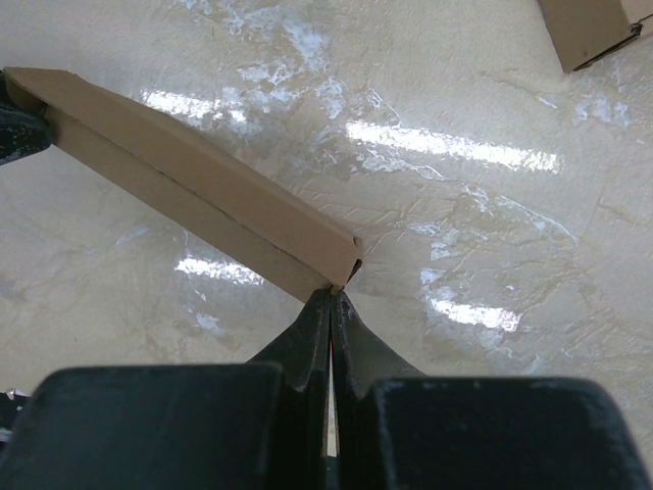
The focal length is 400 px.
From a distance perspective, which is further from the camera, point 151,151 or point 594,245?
point 594,245

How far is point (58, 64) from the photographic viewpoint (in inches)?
8.98

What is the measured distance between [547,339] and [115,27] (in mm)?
302

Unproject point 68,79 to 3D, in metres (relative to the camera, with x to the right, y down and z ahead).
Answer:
(-0.098, -0.064, 0.147)

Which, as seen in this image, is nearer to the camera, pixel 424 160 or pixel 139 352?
pixel 424 160

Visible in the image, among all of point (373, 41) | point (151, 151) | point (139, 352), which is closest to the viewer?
point (151, 151)

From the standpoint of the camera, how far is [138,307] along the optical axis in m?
0.246

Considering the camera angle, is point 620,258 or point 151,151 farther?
point 620,258

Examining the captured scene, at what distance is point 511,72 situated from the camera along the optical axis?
211 millimetres

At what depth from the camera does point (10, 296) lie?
25.1cm

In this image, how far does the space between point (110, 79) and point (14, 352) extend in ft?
0.604

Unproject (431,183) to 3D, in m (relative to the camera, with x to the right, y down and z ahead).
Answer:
(0.053, -0.038, 0.222)

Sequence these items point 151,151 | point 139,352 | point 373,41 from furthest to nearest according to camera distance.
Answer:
point 139,352
point 373,41
point 151,151

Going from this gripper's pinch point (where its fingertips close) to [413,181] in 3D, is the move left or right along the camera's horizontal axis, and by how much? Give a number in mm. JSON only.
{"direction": "right", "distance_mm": 45}

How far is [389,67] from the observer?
21.5 centimetres

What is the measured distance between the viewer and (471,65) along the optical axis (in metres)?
0.212

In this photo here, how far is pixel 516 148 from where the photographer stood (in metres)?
0.216

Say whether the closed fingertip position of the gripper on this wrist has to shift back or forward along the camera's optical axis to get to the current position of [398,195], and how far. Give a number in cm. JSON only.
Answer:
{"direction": "forward", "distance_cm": 7.5}

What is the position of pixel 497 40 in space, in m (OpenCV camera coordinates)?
(0.086, -0.111, 0.209)

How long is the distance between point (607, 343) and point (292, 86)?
230 millimetres

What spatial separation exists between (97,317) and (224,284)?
86mm

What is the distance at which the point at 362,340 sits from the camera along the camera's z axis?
95 millimetres

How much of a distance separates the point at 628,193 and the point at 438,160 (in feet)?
0.340

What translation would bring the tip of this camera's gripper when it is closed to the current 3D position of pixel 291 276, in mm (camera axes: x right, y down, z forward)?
(-15, -8, 8)

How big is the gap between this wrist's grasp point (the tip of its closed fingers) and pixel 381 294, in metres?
0.089

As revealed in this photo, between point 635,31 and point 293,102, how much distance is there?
6.15 inches

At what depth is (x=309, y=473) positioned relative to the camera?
6.9cm
